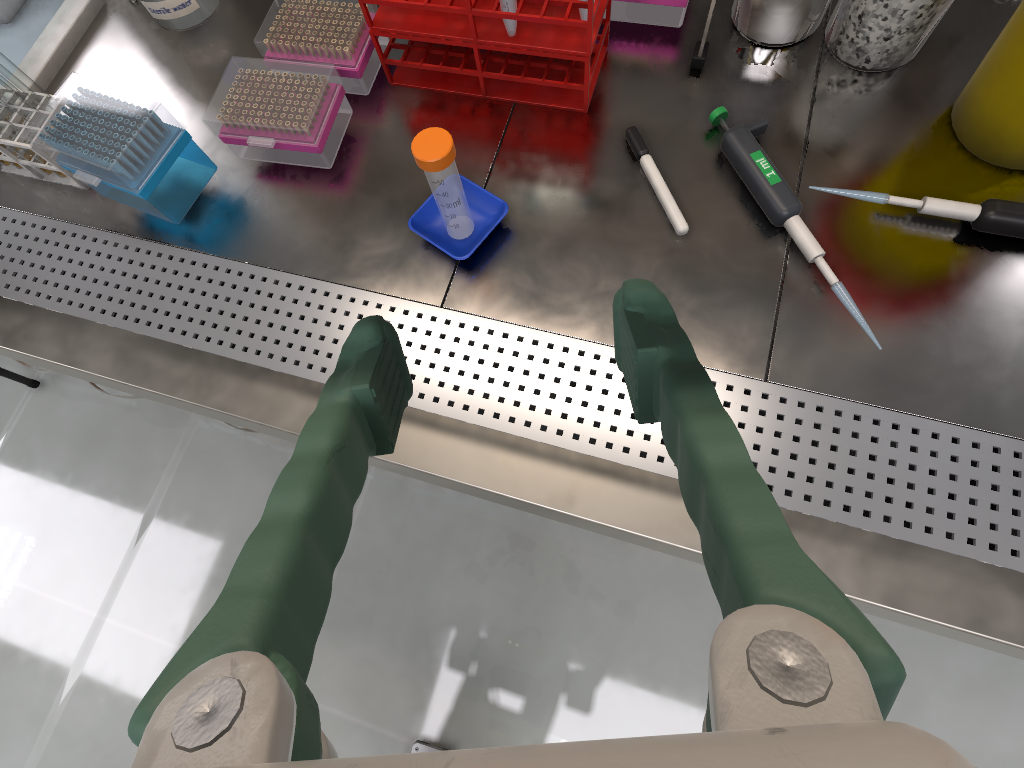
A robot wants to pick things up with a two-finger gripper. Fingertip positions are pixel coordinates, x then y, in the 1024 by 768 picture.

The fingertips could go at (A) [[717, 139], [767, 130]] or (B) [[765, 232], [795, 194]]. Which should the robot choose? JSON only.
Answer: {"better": "B", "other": "off_balance"}

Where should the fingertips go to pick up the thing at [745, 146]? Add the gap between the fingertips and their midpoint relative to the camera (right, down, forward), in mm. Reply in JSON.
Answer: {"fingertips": [[742, 220], [810, 203]], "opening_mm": 67, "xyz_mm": [256, -166, 498]}

